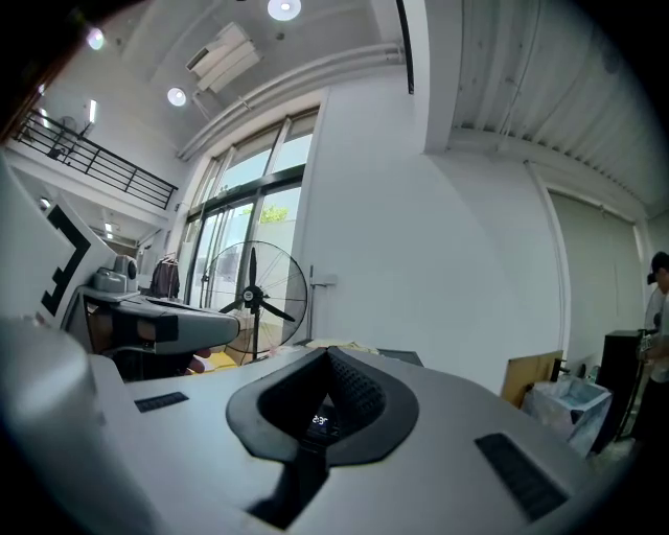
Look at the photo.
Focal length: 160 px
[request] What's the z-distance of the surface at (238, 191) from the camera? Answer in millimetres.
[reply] About 2136 millimetres.
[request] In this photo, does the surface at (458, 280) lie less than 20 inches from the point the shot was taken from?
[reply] no
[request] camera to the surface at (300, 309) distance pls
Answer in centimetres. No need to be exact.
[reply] It's roughly 106 centimetres from the lens.
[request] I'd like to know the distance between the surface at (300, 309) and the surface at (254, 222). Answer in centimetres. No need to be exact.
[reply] Approximately 147 centimetres.
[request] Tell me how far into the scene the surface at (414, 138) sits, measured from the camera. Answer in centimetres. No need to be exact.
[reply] About 115 centimetres.
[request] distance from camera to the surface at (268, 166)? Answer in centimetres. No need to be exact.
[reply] Roughly 205 centimetres.
